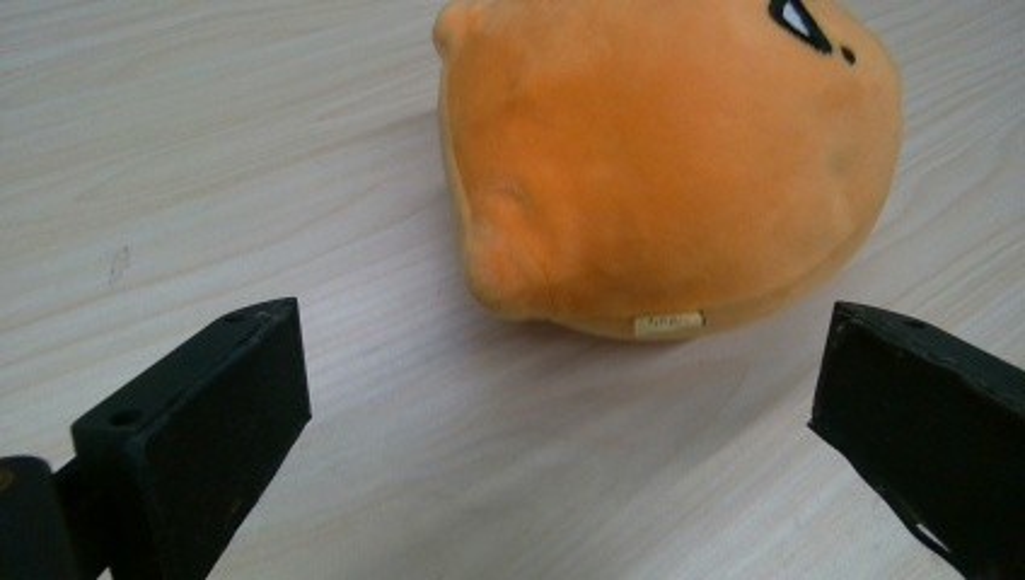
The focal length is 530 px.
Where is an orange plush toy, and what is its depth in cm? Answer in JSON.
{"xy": [670, 129], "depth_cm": 12.6}
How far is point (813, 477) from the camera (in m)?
0.18
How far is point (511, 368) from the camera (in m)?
0.19
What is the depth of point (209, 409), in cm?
6.5
